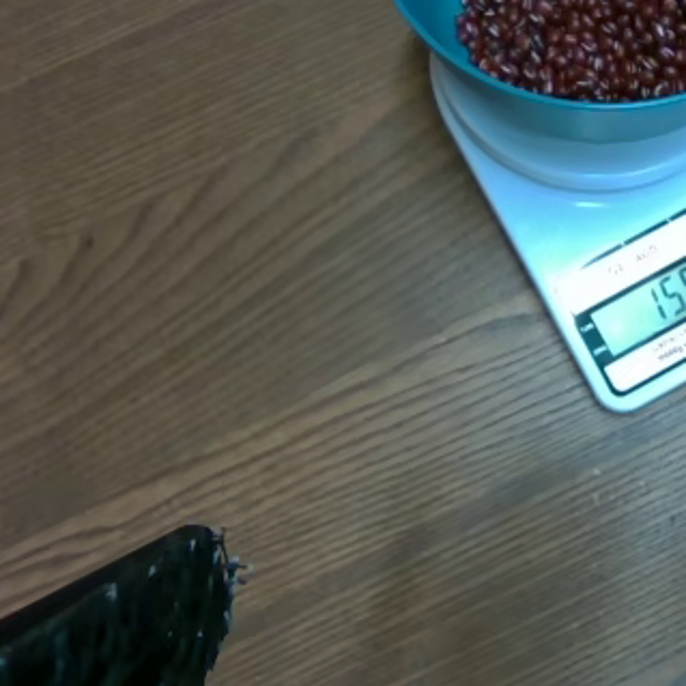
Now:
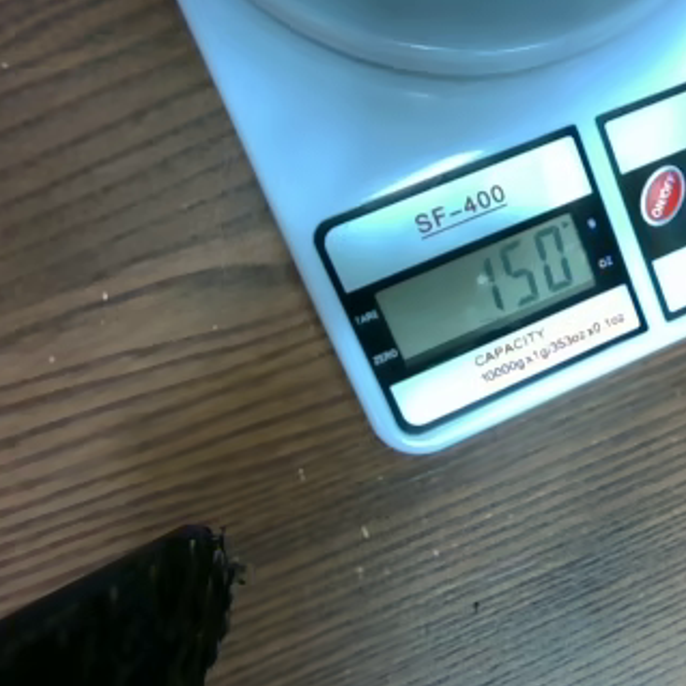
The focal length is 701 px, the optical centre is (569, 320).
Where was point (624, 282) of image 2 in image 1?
out of view
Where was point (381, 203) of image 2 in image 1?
[589, 263]
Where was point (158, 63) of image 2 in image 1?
[462, 214]
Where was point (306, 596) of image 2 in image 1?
[564, 514]
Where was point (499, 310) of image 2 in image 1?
[663, 318]
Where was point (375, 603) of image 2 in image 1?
[606, 517]
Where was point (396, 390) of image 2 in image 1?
[608, 369]
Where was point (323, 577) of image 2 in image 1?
[573, 501]
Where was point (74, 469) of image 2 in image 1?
[430, 439]
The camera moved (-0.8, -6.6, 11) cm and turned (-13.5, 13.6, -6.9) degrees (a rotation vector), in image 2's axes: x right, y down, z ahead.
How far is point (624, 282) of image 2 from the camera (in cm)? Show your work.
Match in image 1: out of view, so can't triangulate
Depth ~ 18.2 cm
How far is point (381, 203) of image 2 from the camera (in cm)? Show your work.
Match in image 1: (589, 263)
Lens distortion: small
Without the rotation = (589, 263) rotated by (13.5, -13.6, 6.9) degrees = (435, 79)
Disparity in y = 79 - 203 = -124 px
Pixels from centre = 79 - 320 = -241 px
Depth = (focal length * move down - pixels from centre * move ahead) / disparity = (701 * (-6.6) - (-241) * 11) / (-124) = (-4626.6 - (-2651)) / (-124) = -1975.6 / (-124) = 15.9 cm
